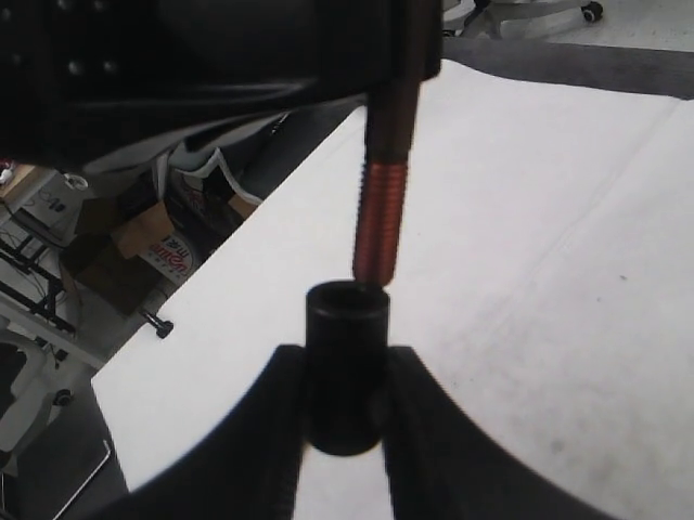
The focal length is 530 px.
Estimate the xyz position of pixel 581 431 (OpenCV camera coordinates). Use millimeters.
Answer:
(147, 124, 340)

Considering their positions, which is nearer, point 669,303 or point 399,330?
point 669,303

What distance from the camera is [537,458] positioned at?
1.130ft

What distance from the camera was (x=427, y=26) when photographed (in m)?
0.093

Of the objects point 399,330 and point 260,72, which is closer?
point 260,72

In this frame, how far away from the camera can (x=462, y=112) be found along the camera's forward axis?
616mm

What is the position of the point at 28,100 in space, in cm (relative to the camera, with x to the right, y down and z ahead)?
(-5.9, -2.5, 9.9)

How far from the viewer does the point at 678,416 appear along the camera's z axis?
31.7cm

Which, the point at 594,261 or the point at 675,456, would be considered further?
the point at 594,261

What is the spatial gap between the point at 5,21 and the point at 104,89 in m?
0.019

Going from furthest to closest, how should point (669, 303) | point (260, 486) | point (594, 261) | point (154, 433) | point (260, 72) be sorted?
point (154, 433)
point (594, 261)
point (669, 303)
point (260, 72)
point (260, 486)

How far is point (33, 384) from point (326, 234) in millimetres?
1903

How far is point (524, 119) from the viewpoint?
553 millimetres

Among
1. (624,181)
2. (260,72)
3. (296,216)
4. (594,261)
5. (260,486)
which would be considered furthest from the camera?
(296,216)

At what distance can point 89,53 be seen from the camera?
104 millimetres

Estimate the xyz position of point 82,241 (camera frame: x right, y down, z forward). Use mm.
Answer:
(-1095, 17, 2186)

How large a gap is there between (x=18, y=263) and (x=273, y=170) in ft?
6.840

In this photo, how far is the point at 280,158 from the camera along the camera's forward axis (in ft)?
4.891

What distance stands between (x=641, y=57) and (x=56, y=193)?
3.732 metres

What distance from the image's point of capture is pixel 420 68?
0.094 metres

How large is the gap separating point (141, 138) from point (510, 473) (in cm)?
8.2

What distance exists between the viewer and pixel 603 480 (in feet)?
1.040

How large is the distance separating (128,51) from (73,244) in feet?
7.920
